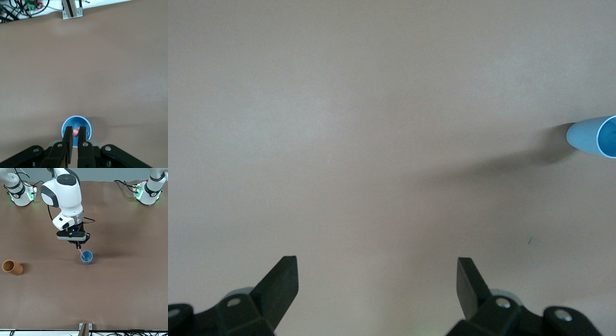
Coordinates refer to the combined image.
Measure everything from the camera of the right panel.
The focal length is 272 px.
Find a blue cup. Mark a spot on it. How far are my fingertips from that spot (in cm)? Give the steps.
Where the fingertips would meet: pixel (377, 273), depth: about 16.4 cm
Blue cup: pixel (593, 136), depth: about 48.6 cm
Forward = object depth - fingertip depth = 48.6 - 16.4 = 32.2 cm
Right of the fingertips: about 37.2 cm
Down from the fingertips: about -12.5 cm
Straight-line distance = sqrt(forward^2 + right^2 + down^2) = sqrt(32.2^2 + 37.2^2 + (-12.5)^2) = 50.8 cm
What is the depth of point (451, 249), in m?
0.626
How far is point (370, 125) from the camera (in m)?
0.569
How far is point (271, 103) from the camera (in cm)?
55.6
